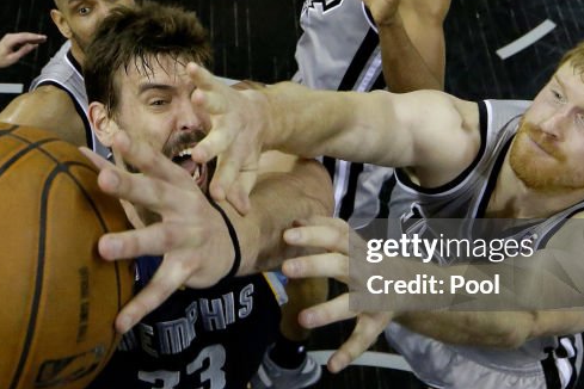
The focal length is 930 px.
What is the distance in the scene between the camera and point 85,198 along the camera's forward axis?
5.65 feet

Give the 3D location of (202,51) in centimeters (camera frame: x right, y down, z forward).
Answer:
(-24, -38, 244)

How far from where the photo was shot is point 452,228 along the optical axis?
8.99 ft

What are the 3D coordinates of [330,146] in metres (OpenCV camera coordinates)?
(0.09, -0.12, 2.24)

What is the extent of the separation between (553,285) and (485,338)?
26 centimetres

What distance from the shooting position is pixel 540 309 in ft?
7.74

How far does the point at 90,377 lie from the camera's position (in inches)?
72.1

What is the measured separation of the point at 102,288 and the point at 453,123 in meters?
1.15

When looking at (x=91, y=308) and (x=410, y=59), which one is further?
(x=410, y=59)

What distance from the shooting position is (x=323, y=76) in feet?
12.0

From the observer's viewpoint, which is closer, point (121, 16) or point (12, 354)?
point (12, 354)

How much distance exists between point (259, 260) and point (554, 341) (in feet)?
3.70

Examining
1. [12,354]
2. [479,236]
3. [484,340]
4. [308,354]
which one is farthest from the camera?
[308,354]

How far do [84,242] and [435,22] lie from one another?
2086 millimetres

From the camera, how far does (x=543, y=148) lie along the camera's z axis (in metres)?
2.47

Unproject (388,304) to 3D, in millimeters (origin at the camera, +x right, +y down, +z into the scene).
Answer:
(208, 237, 2046)

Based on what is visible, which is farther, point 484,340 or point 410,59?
point 410,59

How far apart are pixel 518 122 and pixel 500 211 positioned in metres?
0.26

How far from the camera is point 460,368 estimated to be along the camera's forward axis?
2.83 metres

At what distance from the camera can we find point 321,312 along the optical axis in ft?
6.11

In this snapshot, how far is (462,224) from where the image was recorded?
271cm

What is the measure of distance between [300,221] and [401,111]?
453mm

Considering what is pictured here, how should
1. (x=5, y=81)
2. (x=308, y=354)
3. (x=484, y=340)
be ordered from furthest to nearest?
(x=5, y=81), (x=308, y=354), (x=484, y=340)
